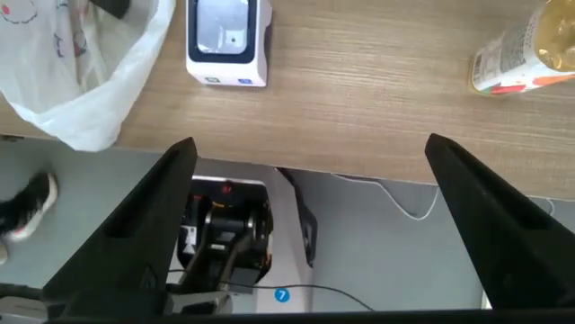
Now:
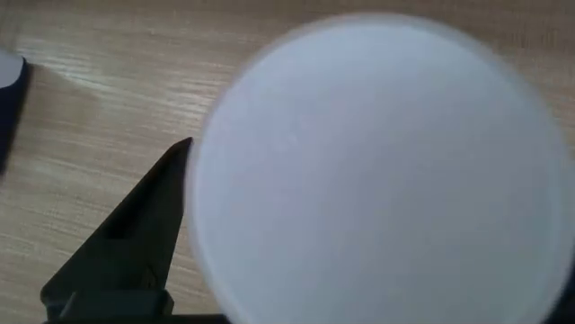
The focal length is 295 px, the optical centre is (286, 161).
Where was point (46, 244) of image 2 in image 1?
[292, 123]
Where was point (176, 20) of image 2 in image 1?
out of view
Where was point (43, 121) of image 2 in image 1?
[271, 53]
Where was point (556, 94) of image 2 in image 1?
out of view
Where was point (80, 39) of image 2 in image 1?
out of view
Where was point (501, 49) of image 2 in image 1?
out of view
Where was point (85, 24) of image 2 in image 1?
out of view
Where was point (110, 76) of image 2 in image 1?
[309, 19]
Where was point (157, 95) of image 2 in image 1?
[345, 27]
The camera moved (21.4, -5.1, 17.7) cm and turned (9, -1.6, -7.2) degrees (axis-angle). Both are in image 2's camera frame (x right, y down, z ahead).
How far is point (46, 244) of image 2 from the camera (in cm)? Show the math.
Match in image 1: (292, 123)
Lens distortion: small
Corrected for the turn = (292, 123) rotated by (-9, 1.6, 7.2) degrees = (302, 171)
Disparity in x = 302 - 46 = 256 px
Pixels from centre = 302 - 286 = 16 px
Depth = (focal length × move right - pixels from centre × move ahead) / disparity = (295 × 21.4 - 16 × 17.7) / 256 = (6313 - 283.2) / 256 = 6029.8 / 256 = 23.6 cm
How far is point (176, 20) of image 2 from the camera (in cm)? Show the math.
Match in image 1: out of view, so can't triangulate
Estimated depth ≈ 24.9 cm
